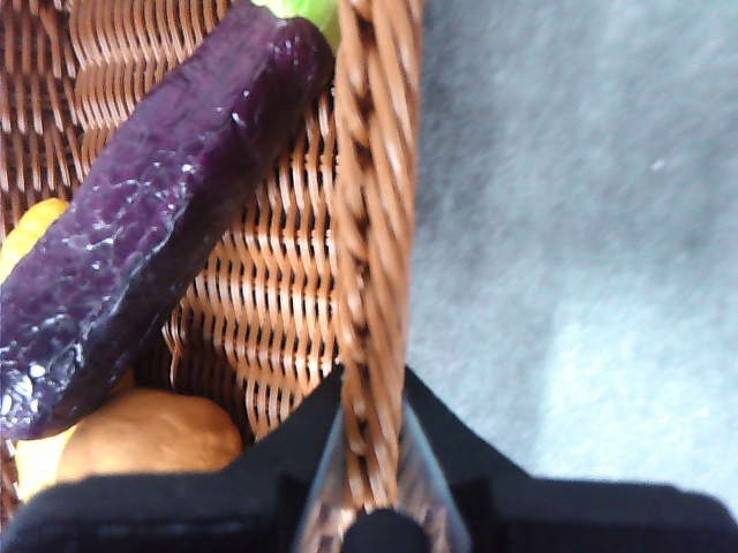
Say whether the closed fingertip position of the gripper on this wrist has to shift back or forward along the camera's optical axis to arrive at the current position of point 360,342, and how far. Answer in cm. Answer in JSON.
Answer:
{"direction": "back", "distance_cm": 2.9}

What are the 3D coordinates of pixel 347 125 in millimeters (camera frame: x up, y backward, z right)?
(29, -99, -6)

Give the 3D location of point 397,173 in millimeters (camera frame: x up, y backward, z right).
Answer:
(19, -99, 4)

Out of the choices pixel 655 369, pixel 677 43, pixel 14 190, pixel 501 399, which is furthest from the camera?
pixel 14 190

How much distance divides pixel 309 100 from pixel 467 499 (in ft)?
0.349

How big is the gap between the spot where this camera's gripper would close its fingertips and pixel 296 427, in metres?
0.042

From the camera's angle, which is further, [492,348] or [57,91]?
[57,91]

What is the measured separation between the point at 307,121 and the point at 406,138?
0.203 ft

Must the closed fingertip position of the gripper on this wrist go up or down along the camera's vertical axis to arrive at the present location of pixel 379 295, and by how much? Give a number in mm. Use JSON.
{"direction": "up", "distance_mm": 22}

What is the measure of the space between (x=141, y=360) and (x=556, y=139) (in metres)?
0.154

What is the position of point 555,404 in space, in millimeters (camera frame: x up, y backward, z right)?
(-40, -161, 55)

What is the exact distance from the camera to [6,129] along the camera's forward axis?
189 millimetres

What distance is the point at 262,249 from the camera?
6.59 inches

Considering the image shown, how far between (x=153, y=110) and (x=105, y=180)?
22 millimetres

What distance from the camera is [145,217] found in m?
0.131

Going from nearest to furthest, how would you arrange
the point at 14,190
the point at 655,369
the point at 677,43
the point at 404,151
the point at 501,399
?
1. the point at 404,151
2. the point at 677,43
3. the point at 655,369
4. the point at 501,399
5. the point at 14,190

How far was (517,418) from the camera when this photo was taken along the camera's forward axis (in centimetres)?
16.7

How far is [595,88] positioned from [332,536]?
4.83 inches

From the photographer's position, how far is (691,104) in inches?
4.97

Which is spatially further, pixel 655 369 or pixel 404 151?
pixel 655 369

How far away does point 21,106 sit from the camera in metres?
0.190

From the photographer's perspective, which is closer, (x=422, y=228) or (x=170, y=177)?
(x=170, y=177)

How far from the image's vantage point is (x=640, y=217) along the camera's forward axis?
0.451 feet

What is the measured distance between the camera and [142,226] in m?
0.131

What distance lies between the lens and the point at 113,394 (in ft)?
0.534

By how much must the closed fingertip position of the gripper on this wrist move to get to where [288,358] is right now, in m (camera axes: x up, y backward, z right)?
(-0.001, -0.035, -0.029)

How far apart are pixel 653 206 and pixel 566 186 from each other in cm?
2.2
